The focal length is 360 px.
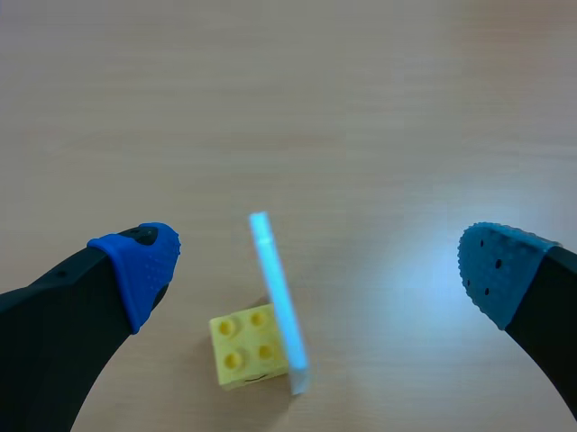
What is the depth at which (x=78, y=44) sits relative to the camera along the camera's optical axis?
351 millimetres

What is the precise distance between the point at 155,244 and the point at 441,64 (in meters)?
0.330

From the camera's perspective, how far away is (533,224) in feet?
0.768

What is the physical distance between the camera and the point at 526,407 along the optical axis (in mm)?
176

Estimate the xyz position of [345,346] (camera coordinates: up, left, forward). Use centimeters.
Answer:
(-6.7, -3.0, 19.3)

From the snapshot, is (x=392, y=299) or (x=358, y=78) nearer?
(x=392, y=299)

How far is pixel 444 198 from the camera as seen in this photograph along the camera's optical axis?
246mm

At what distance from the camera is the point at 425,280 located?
0.704ft

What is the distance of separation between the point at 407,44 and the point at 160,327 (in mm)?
334

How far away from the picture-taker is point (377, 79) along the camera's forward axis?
0.316 m

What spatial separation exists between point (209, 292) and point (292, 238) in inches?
2.40

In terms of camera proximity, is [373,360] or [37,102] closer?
[373,360]

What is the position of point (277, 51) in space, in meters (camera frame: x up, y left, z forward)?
(0.165, 0.014, 0.339)

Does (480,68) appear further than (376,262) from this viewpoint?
Yes

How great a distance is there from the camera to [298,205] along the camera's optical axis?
0.797ft

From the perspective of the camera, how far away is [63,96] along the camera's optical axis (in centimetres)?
30.9

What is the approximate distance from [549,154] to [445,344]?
7.11 inches
